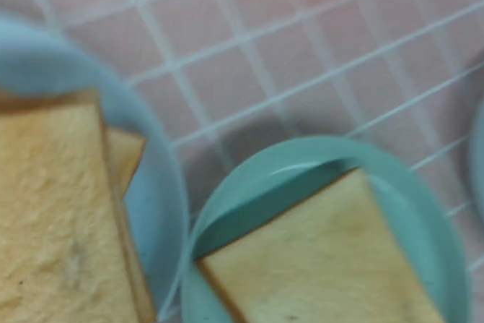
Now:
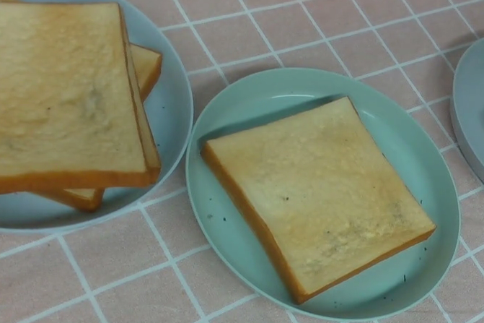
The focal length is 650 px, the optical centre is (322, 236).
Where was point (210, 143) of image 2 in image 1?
[210, 259]
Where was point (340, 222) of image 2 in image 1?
out of view
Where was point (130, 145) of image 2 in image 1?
[124, 319]
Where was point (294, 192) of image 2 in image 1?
[303, 309]
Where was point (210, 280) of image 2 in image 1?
out of view
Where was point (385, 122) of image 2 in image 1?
[398, 190]
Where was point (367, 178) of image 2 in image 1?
[379, 277]
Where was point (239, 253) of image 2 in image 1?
out of view
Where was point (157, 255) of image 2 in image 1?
out of view
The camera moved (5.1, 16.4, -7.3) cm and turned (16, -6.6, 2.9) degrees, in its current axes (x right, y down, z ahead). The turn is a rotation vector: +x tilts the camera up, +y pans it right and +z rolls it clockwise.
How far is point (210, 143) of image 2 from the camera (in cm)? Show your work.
In image 1: (210, 259)
Lens distortion: small
Corrected for the turn = (210, 259) rotated by (-16, 6.6, -2.9) degrees = (289, 450)
Parallax in y = 450 - 143 = 307 px
Pixels from centre = 450 - 236 = 214 px
Depth = (focal length * move down - pixels from centre * move ahead) / parallax = (650 * 16.4 - 214 * (-7.3)) / 307 = (10660 - (-1562.2)) / 307 = 12222.2 / 307 = 39.8 cm
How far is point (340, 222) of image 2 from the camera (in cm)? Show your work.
In image 1: out of view, so can't triangulate
Estimated depth ≈ 40.9 cm
